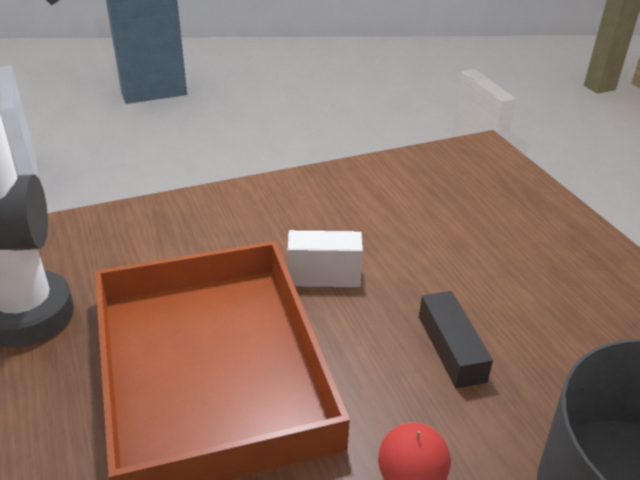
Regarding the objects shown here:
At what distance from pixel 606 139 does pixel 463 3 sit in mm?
1349

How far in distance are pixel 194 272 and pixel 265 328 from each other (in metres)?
0.12

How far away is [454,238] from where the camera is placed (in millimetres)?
939

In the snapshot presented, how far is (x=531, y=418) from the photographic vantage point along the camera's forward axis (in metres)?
0.70

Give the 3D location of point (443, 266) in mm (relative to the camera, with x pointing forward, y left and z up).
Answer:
(890, -161, -35)

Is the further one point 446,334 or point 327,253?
point 327,253

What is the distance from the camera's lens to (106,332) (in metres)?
0.74

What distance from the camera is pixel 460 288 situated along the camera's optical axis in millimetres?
856

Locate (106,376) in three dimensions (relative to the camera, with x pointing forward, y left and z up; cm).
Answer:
(66.9, 21.0, -13.4)

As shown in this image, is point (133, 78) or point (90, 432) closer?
point (90, 432)

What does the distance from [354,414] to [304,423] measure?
5.3 cm

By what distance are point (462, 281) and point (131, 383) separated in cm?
42.0

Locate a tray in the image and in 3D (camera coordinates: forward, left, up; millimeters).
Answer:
[212, 369], at (737, 116, -140)

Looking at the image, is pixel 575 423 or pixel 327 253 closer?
pixel 575 423

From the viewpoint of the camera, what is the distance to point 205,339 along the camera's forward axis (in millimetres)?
772

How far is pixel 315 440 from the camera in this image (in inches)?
25.07

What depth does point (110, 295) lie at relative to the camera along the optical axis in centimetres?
81.7

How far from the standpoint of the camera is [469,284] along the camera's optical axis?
86.2 centimetres
